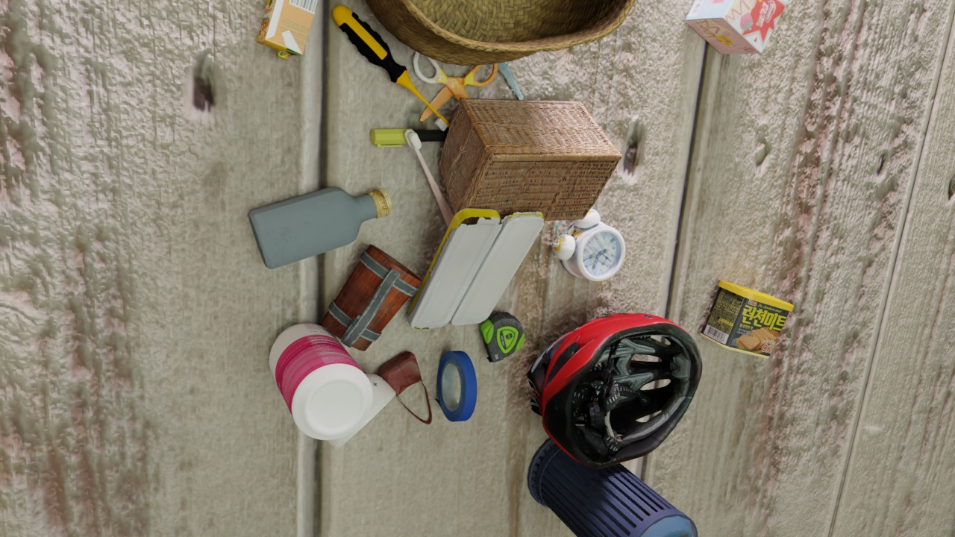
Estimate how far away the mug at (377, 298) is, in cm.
82.8
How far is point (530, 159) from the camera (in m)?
0.793
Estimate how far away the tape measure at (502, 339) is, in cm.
97.2
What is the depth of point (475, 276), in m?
0.861
